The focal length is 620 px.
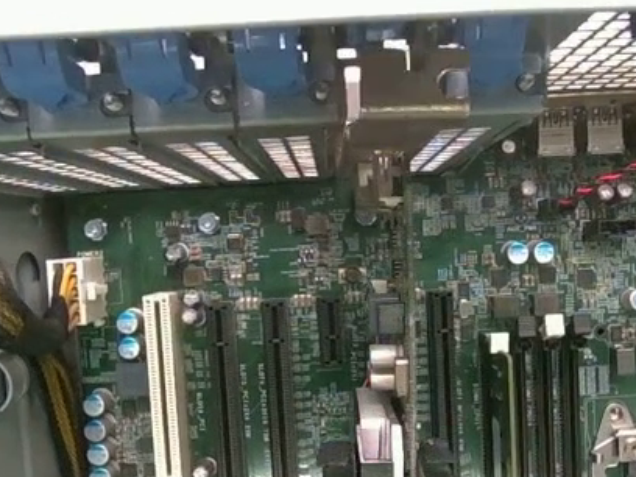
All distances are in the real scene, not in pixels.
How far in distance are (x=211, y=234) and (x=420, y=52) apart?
0.134 meters

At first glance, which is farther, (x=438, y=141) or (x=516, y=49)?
(x=438, y=141)

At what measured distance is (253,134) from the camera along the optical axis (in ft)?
0.434

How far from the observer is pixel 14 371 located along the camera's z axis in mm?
191

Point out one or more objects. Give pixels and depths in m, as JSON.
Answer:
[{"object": "green motherboard", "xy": [303, 265], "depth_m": 0.232}]

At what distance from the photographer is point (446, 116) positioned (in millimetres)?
121

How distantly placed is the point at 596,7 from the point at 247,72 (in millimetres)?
59

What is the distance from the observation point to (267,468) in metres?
0.230

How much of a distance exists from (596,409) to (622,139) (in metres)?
0.103

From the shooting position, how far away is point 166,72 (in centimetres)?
11.3

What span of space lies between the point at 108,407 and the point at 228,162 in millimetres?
114

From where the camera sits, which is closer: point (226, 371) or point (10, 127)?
point (10, 127)

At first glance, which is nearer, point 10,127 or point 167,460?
point 10,127

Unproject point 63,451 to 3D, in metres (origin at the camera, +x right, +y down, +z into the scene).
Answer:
(-0.092, 0.077, 0.224)

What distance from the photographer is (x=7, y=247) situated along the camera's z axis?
207 mm

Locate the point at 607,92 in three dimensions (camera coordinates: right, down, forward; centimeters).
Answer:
(9.4, -4.7, 19.4)

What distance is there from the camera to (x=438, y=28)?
0.117 meters

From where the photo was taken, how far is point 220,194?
0.768 ft
